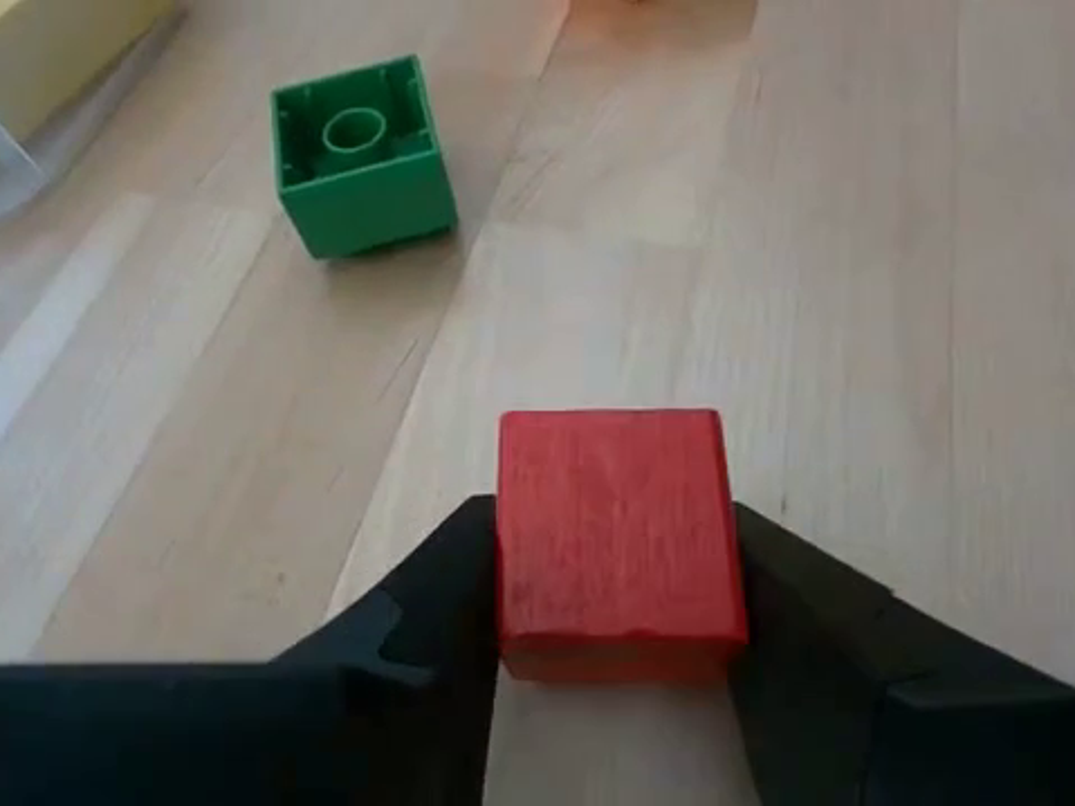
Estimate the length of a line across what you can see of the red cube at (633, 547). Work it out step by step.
Real size ~ 2.9 cm
Opposite edges: (497, 547), (737, 547)
Size in the image = 737 - 497 = 240 px
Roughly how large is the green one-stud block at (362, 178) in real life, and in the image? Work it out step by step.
Real size ~ 3.7 cm
Opposite edges: (335, 76), (380, 247)
Size in the image = sqrt((380 - 335)**2 + (247 - 76)**2) = 177 px
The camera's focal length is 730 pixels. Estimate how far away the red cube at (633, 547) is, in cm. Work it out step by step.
Distance from the camera = focal length * real size / size in the image = 730 * 2.9 / 240 = 8.8 cm
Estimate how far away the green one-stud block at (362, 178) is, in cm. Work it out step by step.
Distance from the camera = focal length * real size / size in the image = 730 * 3.7 / 177 = 15.3 cm
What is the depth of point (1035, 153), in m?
0.15
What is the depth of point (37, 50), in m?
0.17
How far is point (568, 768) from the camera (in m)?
0.10
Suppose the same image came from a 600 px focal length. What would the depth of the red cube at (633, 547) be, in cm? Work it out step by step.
Distance from the camera = focal length * real size / size in the image = 600 * 2.9 / 240 = 7.2 cm
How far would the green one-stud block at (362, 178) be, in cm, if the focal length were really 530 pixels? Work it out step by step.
Distance from the camera = focal length * real size / size in the image = 530 * 3.7 / 177 = 11.1 cm
